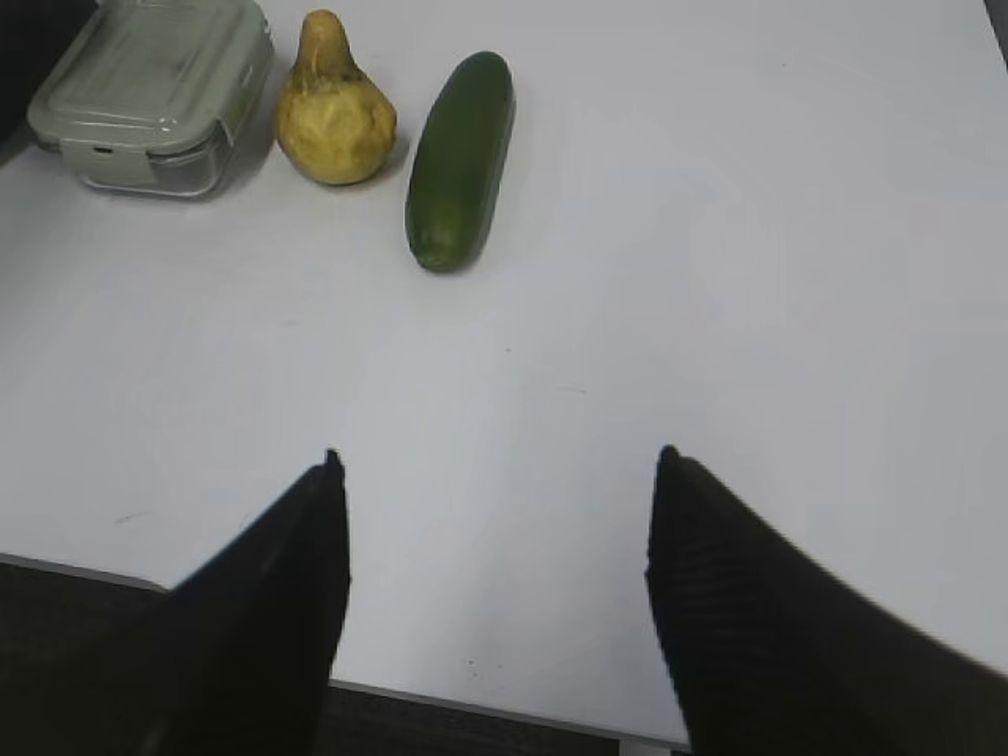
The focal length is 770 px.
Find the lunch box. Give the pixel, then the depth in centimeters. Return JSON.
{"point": [155, 92], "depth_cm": 41.1}
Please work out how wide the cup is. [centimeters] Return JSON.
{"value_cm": null}
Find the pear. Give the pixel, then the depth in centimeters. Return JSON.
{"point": [334, 111], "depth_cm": 41.5}
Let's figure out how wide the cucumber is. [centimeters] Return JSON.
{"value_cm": 5.0}
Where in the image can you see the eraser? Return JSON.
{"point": null}
